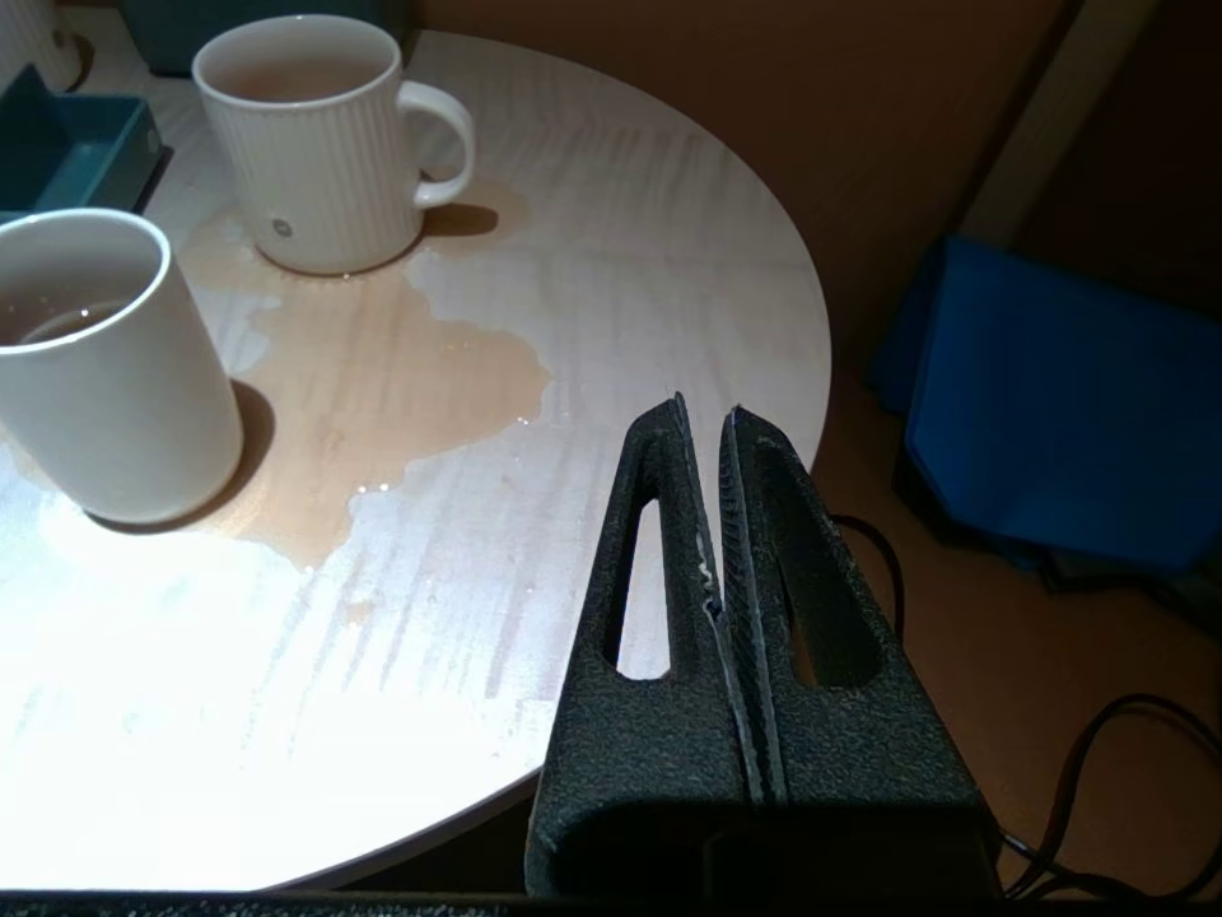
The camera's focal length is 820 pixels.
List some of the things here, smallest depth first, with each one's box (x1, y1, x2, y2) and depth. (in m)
white cup: [192, 15, 476, 274]; 0.358 m
brown liquid spill: [177, 183, 551, 567]; 0.376 m

